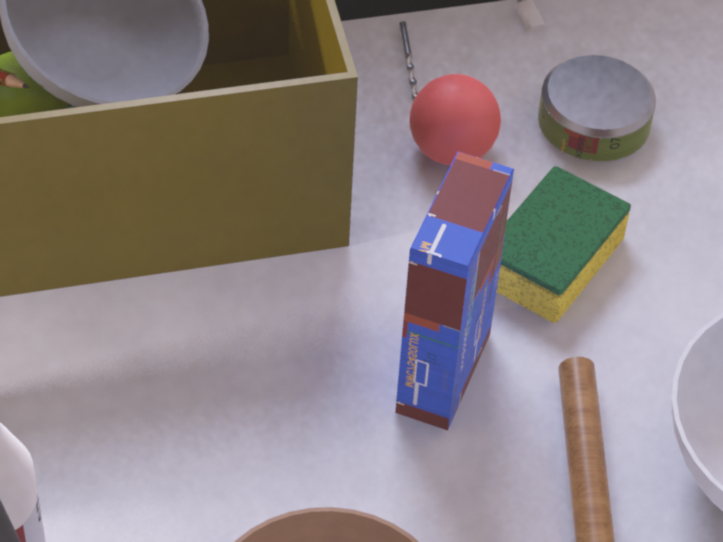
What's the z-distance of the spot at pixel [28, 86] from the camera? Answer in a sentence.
Along the camera's viewing axis, the spot at pixel [28, 86] is 1.28m out.
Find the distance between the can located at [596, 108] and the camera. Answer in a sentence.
Seen from the camera, the can located at [596, 108] lies at a depth of 1.46m.
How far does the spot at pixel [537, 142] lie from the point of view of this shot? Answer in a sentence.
Seen from the camera, the spot at pixel [537, 142] lies at a depth of 1.48m.
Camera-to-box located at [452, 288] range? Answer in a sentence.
The camera sees the box located at [452, 288] at a depth of 1.20m.
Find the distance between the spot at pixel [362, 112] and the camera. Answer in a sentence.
Seen from the camera, the spot at pixel [362, 112] lies at a depth of 1.50m.
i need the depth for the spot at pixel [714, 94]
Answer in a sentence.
From the look of it, the spot at pixel [714, 94] is 1.52m from the camera.
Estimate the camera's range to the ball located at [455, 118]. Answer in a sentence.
Along the camera's viewing axis, the ball located at [455, 118] is 1.42m out.
